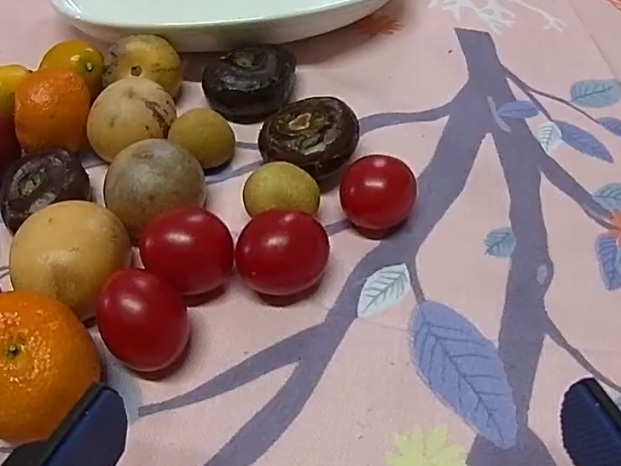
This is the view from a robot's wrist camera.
**Turning the photo upside down by spinning it 180 degrees, on which side would the tan round fruit at (65, 251) appear, left or right?**
right

**A pointer held at the orange at (27, 358) should indicate the red tomato at (283, 247). Which way in the image does it aim horizontally, right or left?**
right

**If the red tomato at (283, 247) tows the tan round fruit at (65, 251) behind it, which way is the pair heading in the image, right or left?**
right

